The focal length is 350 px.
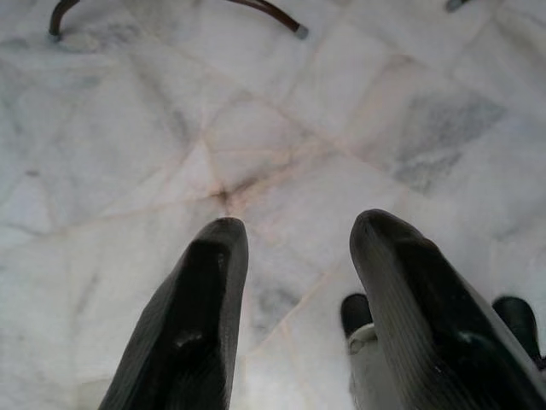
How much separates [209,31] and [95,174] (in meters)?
0.450

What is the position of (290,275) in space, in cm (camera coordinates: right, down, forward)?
(3.3, 14.0, 67.9)

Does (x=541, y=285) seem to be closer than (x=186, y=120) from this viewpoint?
Yes

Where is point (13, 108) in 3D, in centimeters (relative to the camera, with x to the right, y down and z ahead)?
(-67.2, -24.8, 88.5)

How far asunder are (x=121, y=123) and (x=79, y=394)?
23.69 inches

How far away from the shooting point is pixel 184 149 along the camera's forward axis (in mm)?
792

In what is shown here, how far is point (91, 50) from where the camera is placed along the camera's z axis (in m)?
0.888

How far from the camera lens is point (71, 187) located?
827mm

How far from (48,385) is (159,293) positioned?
0.868 m

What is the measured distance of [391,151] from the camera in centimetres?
71.0

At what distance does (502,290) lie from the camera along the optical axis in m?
0.626

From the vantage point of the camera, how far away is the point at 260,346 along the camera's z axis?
0.655 meters

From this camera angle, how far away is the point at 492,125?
2.307 ft

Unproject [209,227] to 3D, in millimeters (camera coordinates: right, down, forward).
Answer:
(-17, 6, 89)

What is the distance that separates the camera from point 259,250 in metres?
0.700

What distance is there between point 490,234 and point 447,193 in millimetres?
109

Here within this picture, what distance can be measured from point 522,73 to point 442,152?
0.280 m

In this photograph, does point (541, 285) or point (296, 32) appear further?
point (296, 32)

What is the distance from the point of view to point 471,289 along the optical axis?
65mm

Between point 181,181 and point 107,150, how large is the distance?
0.217 m
